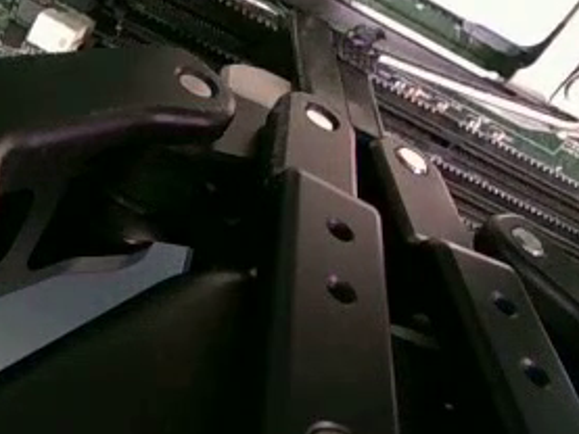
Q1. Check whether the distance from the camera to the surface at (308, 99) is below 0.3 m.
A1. Yes.

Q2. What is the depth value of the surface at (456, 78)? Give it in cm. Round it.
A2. I'd say 16 cm.

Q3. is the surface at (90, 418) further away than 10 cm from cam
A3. No.

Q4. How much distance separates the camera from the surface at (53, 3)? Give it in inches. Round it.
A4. It's about 5 in away.

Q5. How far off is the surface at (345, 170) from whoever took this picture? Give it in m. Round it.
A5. It's 0.11 m away.

